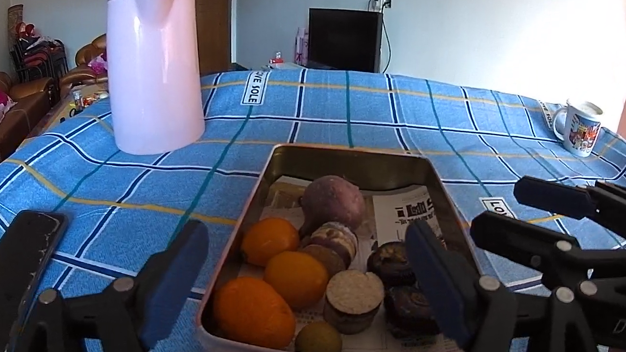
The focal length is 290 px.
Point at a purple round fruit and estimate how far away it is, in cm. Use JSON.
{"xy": [332, 206], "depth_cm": 20.3}
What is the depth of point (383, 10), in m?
1.712
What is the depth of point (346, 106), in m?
0.469
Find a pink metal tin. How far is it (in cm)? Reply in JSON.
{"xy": [313, 163], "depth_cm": 27.9}
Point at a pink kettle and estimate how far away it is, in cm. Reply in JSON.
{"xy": [152, 66], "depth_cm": 30.5}
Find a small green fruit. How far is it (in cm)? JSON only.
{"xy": [318, 340], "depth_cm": 12.6}
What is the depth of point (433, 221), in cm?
22.9
